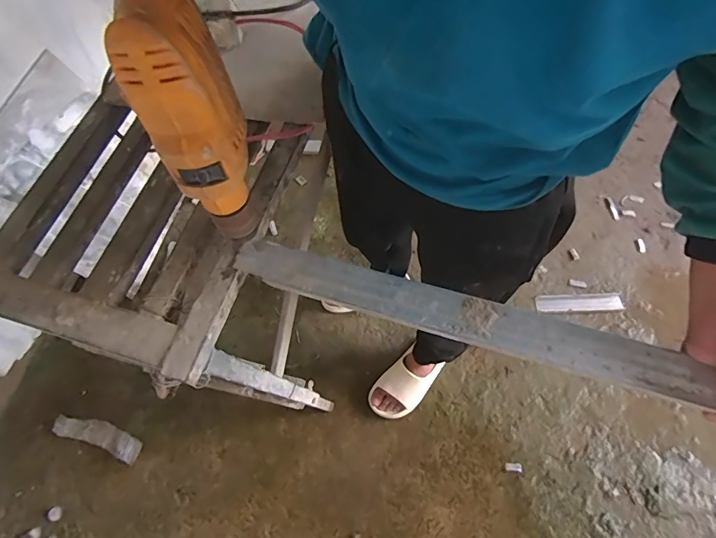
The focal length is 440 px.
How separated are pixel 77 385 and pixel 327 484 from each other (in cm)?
76.8

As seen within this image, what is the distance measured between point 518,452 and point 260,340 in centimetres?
74.9

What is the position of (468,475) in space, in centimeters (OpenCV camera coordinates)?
(27.7, 51.9, 111.5)

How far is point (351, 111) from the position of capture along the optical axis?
494mm

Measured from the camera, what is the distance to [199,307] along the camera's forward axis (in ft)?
1.564

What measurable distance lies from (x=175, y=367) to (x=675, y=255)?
4.768 feet

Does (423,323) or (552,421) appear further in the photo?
(552,421)

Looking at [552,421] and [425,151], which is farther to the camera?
[552,421]

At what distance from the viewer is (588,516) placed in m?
1.057

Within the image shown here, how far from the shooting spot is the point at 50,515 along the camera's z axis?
43.33 inches

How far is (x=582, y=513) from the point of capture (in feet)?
3.479

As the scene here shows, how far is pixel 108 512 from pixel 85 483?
99 millimetres

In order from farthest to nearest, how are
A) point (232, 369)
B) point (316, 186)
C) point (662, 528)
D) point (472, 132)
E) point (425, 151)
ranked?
point (662, 528), point (316, 186), point (232, 369), point (425, 151), point (472, 132)

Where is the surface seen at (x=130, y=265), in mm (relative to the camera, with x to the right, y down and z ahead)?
(-261, -4, 508)

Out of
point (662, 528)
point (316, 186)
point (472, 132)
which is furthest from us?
point (662, 528)

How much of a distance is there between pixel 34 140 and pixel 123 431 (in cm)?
77.8

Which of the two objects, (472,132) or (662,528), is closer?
(472,132)

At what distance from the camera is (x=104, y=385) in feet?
4.051

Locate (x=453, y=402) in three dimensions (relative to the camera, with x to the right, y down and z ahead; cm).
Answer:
(25.6, 35.8, 119.3)

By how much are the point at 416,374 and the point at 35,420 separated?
1058 millimetres

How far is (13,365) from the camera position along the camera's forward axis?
1259mm

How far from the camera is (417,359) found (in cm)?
113.5

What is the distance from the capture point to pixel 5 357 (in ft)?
3.866
